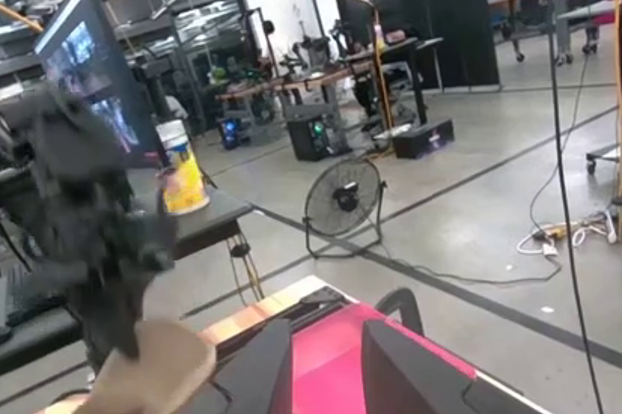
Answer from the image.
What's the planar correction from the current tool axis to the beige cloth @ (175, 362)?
10.8 cm left and 18.6 cm down
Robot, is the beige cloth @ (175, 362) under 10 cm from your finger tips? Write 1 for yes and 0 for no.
0
